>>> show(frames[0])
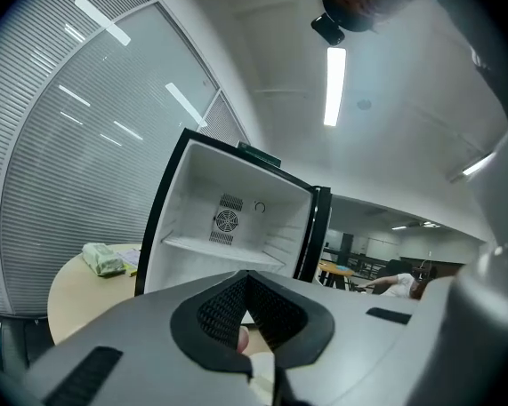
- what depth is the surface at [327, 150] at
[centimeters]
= 263.6
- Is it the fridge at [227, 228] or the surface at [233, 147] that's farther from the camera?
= fridge at [227, 228]
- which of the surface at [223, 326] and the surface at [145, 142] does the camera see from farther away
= surface at [145, 142]
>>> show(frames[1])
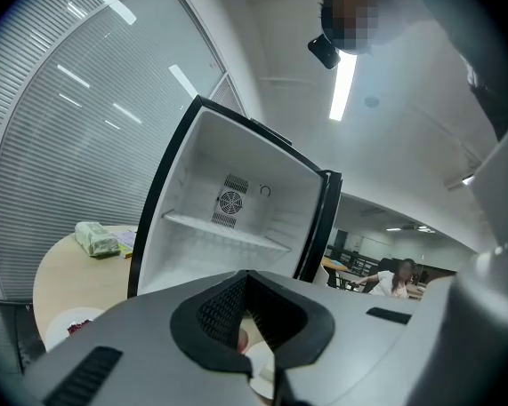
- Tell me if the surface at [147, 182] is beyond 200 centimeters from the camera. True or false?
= false
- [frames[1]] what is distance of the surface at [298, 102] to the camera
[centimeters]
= 204.6
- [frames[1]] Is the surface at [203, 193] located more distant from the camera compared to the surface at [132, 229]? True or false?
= false
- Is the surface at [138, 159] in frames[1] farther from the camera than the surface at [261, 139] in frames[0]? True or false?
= false
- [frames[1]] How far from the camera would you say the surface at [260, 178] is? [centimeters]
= 50.7
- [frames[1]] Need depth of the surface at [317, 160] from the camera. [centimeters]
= 268.4
